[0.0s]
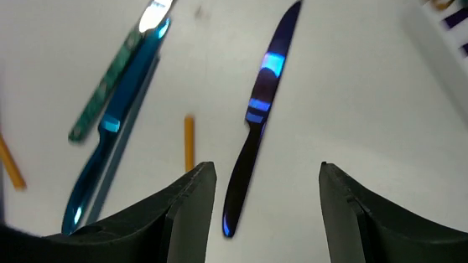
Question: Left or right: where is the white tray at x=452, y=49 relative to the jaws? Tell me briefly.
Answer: The white tray at x=452, y=49? right.

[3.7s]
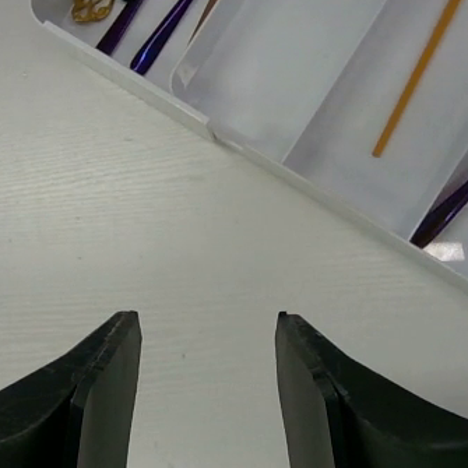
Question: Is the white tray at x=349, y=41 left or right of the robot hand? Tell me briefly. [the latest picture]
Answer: Right, I think.

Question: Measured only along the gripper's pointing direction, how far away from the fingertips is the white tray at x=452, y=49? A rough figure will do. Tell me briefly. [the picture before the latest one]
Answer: About 12 centimeters.

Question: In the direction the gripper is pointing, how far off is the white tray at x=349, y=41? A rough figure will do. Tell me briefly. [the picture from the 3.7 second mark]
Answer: Approx. 23 centimeters.

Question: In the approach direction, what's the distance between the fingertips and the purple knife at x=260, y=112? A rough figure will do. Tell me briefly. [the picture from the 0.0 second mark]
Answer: 11 centimeters from the fingertips.

